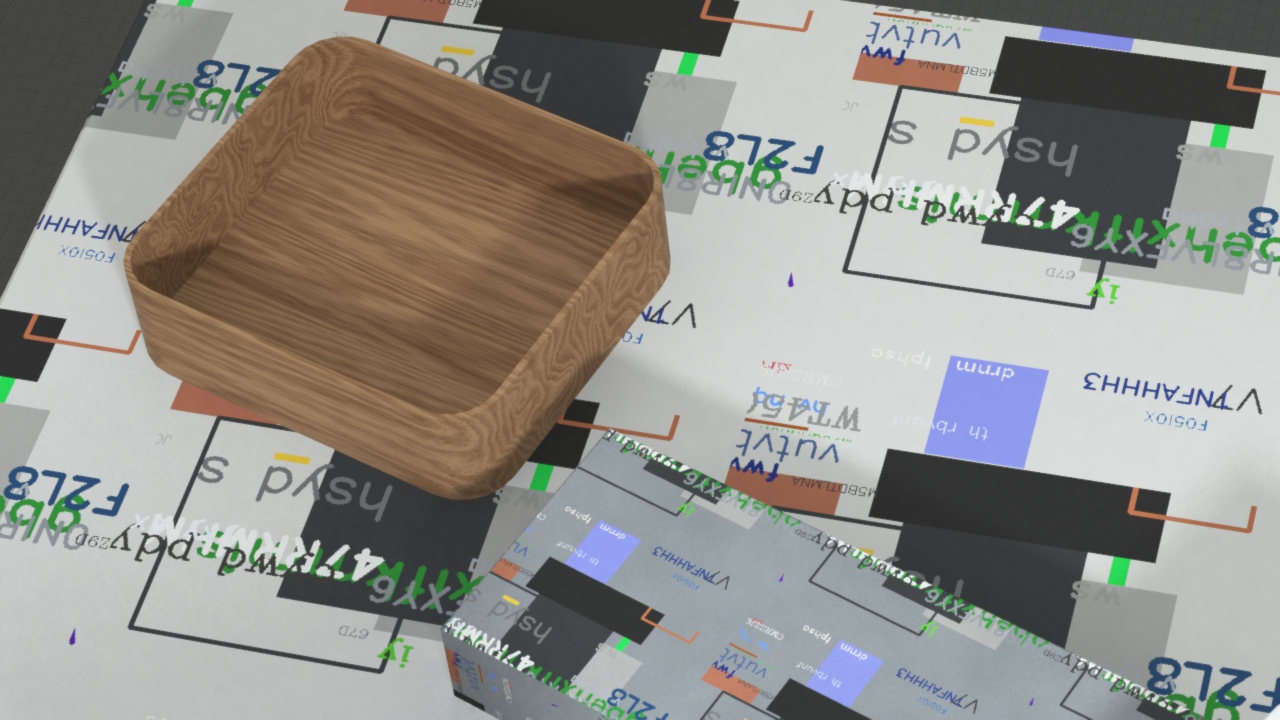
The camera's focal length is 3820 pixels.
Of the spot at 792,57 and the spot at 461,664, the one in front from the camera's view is the spot at 461,664.
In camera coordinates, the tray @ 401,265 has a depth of 116cm.
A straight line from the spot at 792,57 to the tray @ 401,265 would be 15cm long.
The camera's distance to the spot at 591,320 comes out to 111cm.
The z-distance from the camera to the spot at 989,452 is 110cm.
